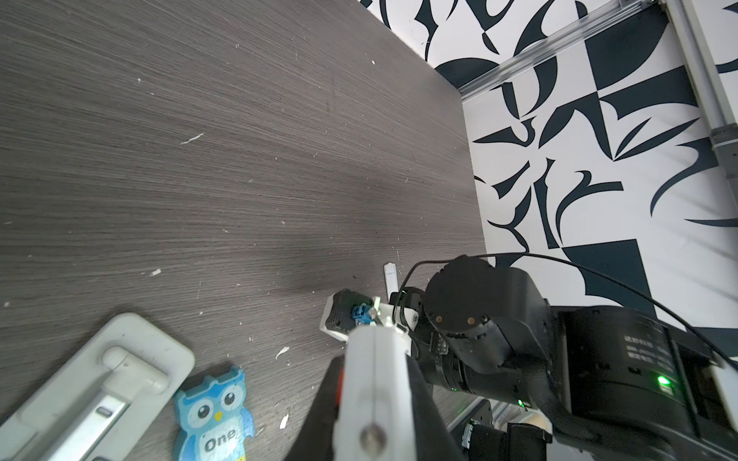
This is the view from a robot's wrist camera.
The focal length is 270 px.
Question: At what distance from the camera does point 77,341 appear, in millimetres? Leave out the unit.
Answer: 188

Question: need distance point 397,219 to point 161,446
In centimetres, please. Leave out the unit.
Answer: 36.9

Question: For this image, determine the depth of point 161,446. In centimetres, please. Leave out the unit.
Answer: 21.1

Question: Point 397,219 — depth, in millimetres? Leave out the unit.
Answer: 469

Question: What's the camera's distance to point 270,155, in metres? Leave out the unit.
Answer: 0.311

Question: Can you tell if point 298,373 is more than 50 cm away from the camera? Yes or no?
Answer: No.

